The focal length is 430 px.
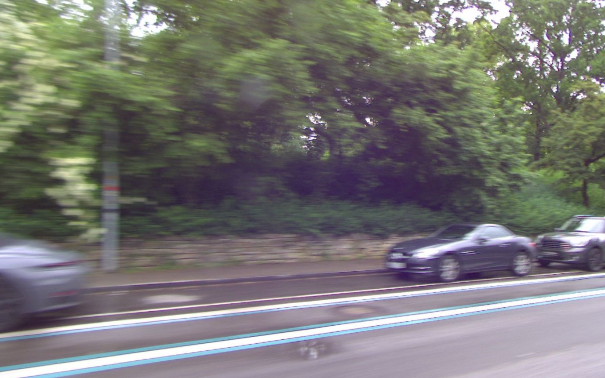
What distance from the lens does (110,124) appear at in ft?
32.7

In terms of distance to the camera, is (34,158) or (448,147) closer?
(34,158)

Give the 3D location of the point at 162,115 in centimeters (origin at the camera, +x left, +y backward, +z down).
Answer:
(292, -939, -147)

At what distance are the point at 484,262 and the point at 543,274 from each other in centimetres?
145

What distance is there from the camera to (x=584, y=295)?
7.21 metres

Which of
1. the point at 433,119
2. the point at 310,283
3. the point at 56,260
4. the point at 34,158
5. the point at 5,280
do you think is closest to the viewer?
the point at 5,280

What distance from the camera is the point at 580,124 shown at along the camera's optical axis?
18500mm

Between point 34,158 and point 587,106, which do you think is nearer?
point 34,158

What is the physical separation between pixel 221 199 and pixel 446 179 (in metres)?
9.10

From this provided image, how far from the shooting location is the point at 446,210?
577 inches

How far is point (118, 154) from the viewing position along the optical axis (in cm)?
990

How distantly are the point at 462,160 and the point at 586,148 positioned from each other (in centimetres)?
1128

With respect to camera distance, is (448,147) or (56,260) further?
(448,147)

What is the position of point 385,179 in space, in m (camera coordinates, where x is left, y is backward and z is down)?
(-3.68, -18.92, -0.38)

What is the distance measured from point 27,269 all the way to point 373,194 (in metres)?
12.3

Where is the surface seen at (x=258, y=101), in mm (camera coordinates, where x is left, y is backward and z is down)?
(1116, -11514, -2183)

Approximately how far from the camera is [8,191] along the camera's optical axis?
9.41 metres

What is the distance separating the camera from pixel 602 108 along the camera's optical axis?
17.2 meters

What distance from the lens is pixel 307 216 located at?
1260 centimetres

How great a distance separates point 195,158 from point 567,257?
10580 mm

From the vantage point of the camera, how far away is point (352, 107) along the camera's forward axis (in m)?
13.6

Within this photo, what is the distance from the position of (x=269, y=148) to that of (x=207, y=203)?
2.37 m

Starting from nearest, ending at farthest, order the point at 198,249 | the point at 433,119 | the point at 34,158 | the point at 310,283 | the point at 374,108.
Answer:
the point at 34,158 → the point at 198,249 → the point at 310,283 → the point at 433,119 → the point at 374,108
